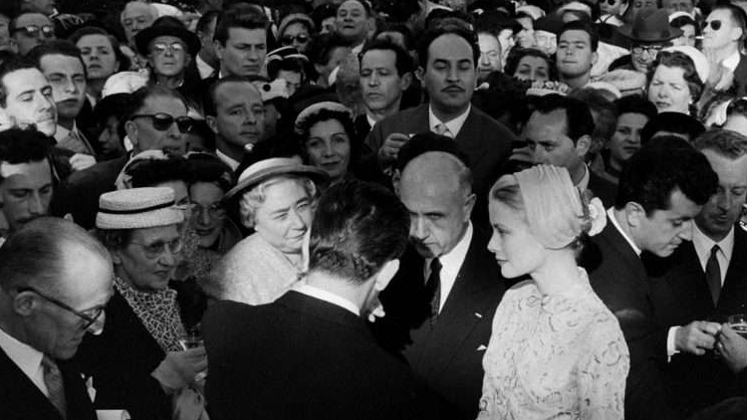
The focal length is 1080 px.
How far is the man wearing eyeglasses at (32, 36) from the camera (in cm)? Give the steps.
Endpoints: (10, 36), (55, 36)
Real size: about 28.7 cm
Size in the image = 55 - 10 = 45 px
Distance from the camera = focal length * real size / size in the image = 1080 * 28.7 / 45 = 688.8 cm
